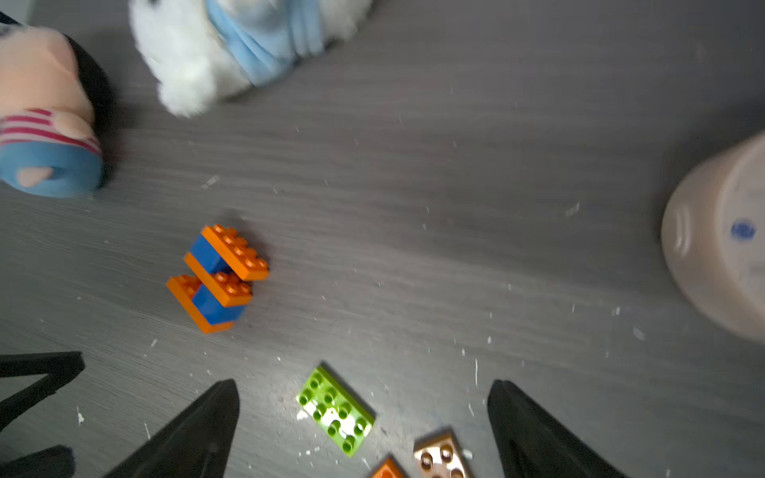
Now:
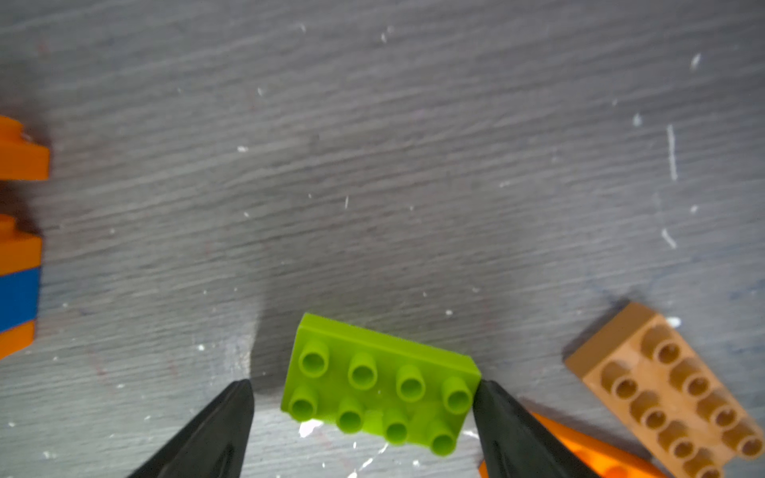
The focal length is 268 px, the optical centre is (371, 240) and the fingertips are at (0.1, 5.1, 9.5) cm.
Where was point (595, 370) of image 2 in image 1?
[419, 452]
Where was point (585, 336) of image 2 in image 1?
[425, 438]
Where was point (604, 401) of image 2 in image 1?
[419, 470]
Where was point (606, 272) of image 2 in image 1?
[440, 412]
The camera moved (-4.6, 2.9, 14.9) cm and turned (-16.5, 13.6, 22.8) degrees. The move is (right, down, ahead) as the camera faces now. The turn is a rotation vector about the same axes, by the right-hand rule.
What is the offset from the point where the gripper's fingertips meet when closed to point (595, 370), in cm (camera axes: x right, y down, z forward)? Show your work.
In image 1: (419, 452)
Lens distortion: small
Corrected for the turn = (419, 452) rotated by (16.5, -13.6, -22.8) degrees = (404, 327)
Disparity in x = 404 - 595 = -191 px
Pixels from centre = 404 - 371 = 33 px
Depth = (focal length * move right - pixels from centre * move ahead) / disparity = (268 * (-4.6) - 33 * 14.9) / (-191) = (-1232.8 - 491.7) / (-191) = -1724.5 / (-191) = 9.0 cm
Right of the camera ~ 7.6 cm
Down from the camera ~ 4.1 cm
Offset = (right, down, depth) - fingertips = (7.6, 4.1, 9.0) - (0.1, 5.1, 9.5) = (7.5, -1.0, -0.5) cm
Between the fingers? no
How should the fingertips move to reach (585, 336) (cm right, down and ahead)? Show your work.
In image 1: (425, 438)
Lens distortion: small
Corrected for the turn = (425, 438) rotated by (16.5, -13.6, -22.8) degrees = (405, 316)
Disparity in x = 405 - 585 = -180 px
Pixels from centre = 405 - 371 = 34 px
Depth = (focal length * move right - pixels from centre * move ahead) / disparity = (268 * (-4.6) - 34 * 14.9) / (-180) = (-1232.8 - 506.6) / (-180) = -1739.4 / (-180) = 9.7 cm
Right of the camera ~ 7.8 cm
Down from the camera ~ 3.2 cm
Offset = (right, down, depth) - fingertips = (7.8, 3.2, 9.7) - (0.1, 5.1, 9.5) = (7.7, -1.9, 0.2) cm
Between the fingers? no
